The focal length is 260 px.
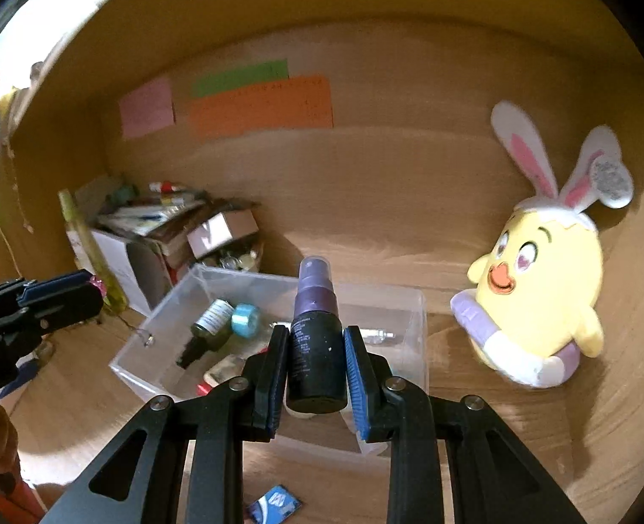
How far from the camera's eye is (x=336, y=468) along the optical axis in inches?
6.61

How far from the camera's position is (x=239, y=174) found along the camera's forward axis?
338 millimetres

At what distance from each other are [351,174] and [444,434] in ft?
0.939

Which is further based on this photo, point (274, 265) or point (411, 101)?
point (274, 265)

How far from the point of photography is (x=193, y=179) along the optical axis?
360 millimetres

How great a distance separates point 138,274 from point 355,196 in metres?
0.295

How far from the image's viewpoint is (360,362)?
0.291 ft

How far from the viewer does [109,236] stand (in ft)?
0.849

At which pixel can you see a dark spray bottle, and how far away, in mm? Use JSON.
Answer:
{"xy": [316, 341], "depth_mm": 107}

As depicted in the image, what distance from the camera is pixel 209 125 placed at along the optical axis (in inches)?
11.99

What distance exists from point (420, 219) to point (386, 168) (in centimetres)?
7.6

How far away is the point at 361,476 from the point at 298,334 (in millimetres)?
158

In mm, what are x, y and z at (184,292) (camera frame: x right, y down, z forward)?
(-155, 34, 268)

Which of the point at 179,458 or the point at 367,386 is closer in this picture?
the point at 179,458

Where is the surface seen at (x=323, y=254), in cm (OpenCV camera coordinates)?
(0.2, -1.1, 37.2)

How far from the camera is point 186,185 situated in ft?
1.205

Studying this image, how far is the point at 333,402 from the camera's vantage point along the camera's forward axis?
90 millimetres

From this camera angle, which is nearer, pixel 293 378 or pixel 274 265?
pixel 293 378

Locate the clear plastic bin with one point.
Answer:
[418,328]
